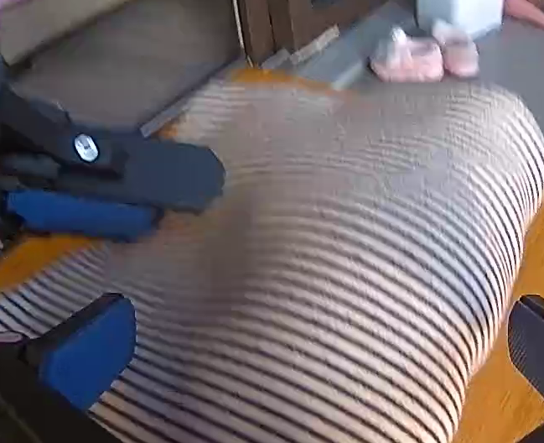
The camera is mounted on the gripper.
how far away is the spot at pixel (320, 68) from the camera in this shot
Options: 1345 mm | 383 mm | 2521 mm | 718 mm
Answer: 1345 mm
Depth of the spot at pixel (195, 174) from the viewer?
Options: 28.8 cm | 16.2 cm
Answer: 16.2 cm
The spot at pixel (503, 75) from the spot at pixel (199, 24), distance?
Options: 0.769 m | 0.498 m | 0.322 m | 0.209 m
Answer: 0.769 m
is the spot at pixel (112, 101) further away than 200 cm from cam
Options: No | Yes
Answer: No
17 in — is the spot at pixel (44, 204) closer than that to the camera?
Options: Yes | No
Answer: Yes
